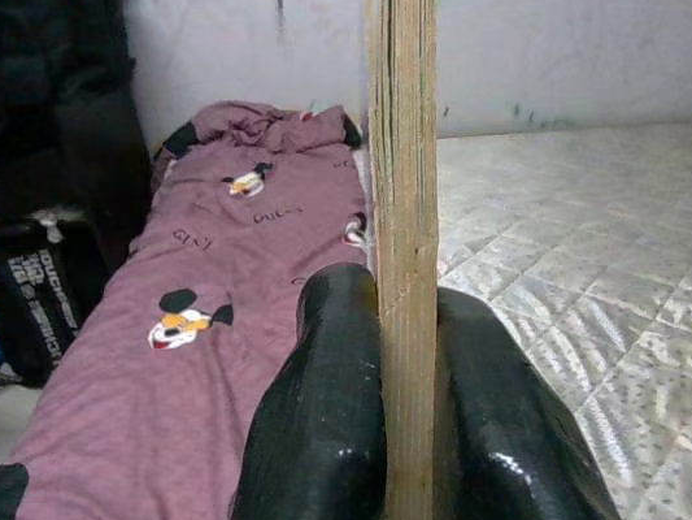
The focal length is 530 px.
**Question:** Find the depth of pixel (48,150). Answer in meters. Tell me briefly.
**Answer:** Roughly 1.030m from the viewpoint.

**Question:** distance from pixel (252,141) to pixel (645,271) (meters)? Tell me briefly.
**Answer:** approx 0.889m

**Question:** Is pixel (645,271) or pixel (252,141) the nearer one? Answer in a sentence.
**Answer:** Pixel (645,271) is closer.

**Question:** Can you tell me whether pixel (81,203) or pixel (388,165) is closer to the camera? Answer in a sentence.
**Answer:** It looks like pixel (388,165) is nearer.

**Question:** Work out how far pixel (12,518) is from the camera's viewpoint. Answer in meters. Tell me briefly.
**Answer:** About 0.511m from the camera.

**Question:** I want to know how far pixel (68,4) is from the camera. Answer in meters. Tell me briefly.
**Answer:** Approximately 0.920m.

